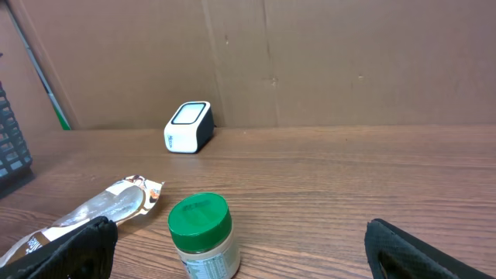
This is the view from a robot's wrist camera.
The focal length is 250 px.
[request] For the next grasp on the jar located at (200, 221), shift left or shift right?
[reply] Should be left.
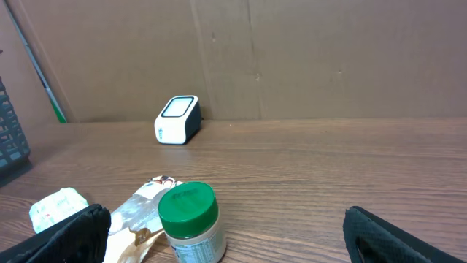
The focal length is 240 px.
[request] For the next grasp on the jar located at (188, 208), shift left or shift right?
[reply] Should be left.
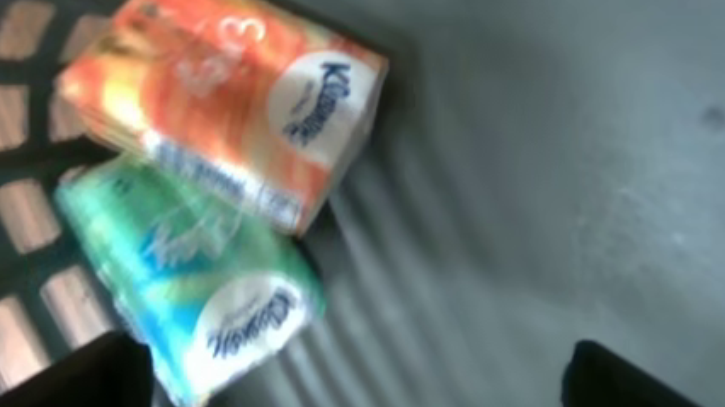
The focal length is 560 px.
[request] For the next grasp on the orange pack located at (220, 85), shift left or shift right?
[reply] Should be left.
